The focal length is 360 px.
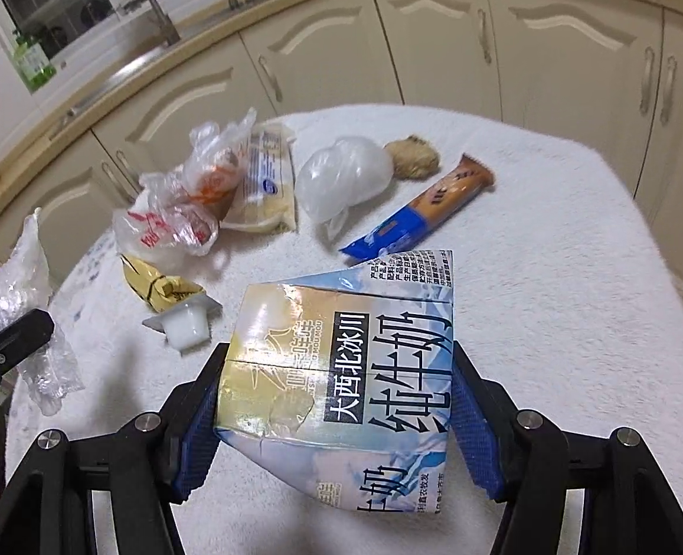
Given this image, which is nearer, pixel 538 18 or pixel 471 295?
pixel 471 295

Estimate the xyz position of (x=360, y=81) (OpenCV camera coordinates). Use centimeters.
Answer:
(6.4, -61.8, 103.7)

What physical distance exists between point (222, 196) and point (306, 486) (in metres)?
0.228

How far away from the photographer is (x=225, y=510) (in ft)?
0.532

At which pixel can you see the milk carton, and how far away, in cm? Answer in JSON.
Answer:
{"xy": [343, 374], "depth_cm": 8.6}

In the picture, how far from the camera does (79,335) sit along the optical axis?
0.288 metres

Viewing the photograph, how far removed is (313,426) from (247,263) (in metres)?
0.210

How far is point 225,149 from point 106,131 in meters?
0.730

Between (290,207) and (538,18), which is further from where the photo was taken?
(538,18)

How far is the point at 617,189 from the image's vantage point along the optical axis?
0.188 meters

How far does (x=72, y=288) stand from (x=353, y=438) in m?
0.419

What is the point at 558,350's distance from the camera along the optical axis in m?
0.160

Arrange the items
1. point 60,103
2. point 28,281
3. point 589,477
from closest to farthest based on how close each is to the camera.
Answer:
1. point 589,477
2. point 28,281
3. point 60,103

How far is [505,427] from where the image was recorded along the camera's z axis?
74 millimetres

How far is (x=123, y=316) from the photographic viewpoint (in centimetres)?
28.2

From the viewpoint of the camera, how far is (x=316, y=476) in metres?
0.077

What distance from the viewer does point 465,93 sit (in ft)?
3.045

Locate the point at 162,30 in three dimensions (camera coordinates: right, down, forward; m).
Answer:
(-0.638, -0.868, 0.959)
